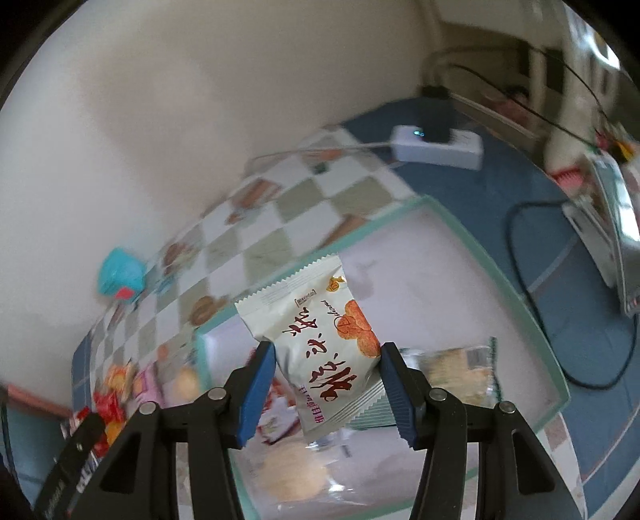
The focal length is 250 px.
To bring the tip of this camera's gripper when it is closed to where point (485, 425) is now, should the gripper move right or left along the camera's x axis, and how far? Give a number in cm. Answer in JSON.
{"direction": "right", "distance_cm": 5.2}

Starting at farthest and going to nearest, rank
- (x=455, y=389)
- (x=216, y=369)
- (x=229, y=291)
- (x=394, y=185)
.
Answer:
(x=229, y=291)
(x=394, y=185)
(x=216, y=369)
(x=455, y=389)

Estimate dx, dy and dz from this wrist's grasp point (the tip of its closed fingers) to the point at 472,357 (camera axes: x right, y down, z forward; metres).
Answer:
(0.106, 0.019, 0.020)

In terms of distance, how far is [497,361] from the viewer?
6.13 inches

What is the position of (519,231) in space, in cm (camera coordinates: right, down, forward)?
(20.0, -5.1, 19.0)

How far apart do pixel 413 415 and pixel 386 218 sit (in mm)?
190

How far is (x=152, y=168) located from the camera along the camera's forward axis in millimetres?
298

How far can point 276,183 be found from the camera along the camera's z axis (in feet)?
1.14

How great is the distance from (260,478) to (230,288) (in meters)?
0.22

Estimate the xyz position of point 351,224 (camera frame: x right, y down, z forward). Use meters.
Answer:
(0.030, -0.063, 0.265)

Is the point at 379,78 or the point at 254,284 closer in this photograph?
the point at 254,284

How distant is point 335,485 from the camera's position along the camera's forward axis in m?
0.16

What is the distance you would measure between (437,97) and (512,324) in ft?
0.77

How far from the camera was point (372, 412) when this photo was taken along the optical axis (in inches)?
6.03

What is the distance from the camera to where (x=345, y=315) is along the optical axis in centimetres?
11.9

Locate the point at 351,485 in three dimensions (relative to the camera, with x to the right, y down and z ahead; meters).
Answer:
(0.023, 0.172, 0.154)

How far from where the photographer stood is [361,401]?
4.26 inches

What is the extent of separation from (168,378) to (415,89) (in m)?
0.65

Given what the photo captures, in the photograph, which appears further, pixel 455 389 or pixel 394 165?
pixel 394 165

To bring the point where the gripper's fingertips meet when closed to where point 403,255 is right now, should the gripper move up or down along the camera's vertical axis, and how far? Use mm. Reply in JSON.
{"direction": "up", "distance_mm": 62}

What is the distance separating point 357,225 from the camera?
261mm

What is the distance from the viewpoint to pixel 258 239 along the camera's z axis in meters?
0.31

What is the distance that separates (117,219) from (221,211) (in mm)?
217

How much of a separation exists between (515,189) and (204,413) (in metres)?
0.33

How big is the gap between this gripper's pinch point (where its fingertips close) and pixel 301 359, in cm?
2.4

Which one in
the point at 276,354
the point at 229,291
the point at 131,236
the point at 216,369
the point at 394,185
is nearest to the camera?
the point at 276,354

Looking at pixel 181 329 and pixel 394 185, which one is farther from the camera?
pixel 181 329
